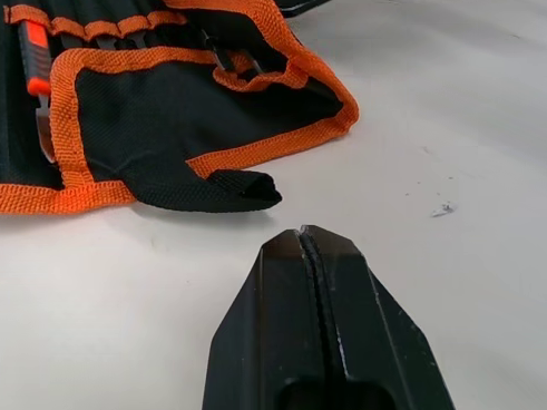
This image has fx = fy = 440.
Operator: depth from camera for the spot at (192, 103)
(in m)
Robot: 0.166 m
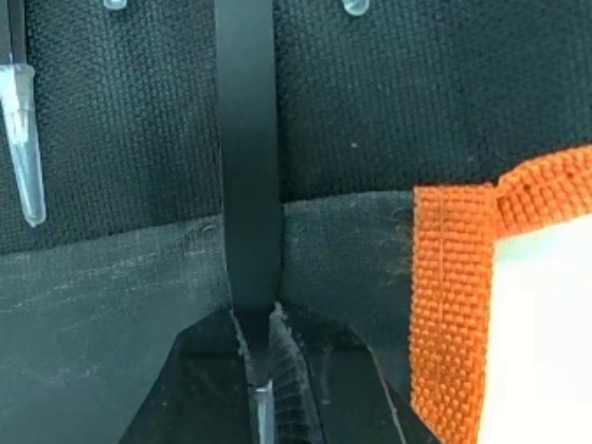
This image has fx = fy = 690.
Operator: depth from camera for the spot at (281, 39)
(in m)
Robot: 0.099 m
